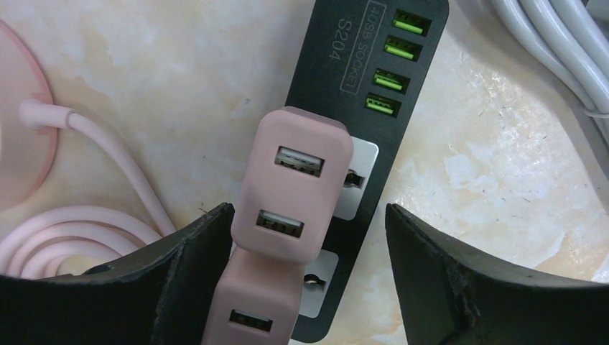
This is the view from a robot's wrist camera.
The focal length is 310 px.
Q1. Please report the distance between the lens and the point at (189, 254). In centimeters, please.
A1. 9.5 centimeters

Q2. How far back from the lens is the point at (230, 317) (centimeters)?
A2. 9.1 centimeters

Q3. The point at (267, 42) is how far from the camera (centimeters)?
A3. 14.6 centimeters

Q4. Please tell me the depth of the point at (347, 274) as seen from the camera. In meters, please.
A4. 0.136 meters

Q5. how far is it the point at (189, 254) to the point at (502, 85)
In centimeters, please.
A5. 15.2 centimeters

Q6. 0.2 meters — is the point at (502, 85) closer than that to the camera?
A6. yes

